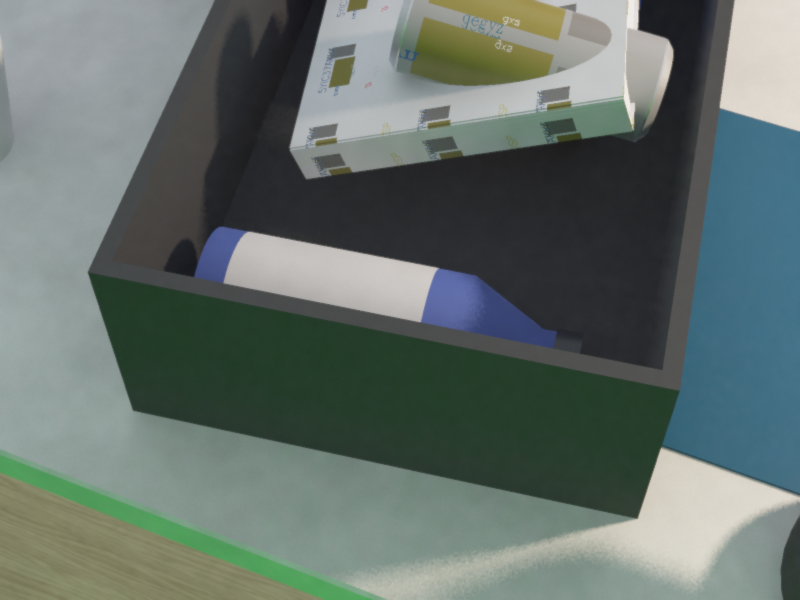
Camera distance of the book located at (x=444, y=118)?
approx. 25.6 in
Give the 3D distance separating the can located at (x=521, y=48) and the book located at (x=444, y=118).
approx. 2.0 in
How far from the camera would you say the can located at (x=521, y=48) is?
approx. 25.3 in
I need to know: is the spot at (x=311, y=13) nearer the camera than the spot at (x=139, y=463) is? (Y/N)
N
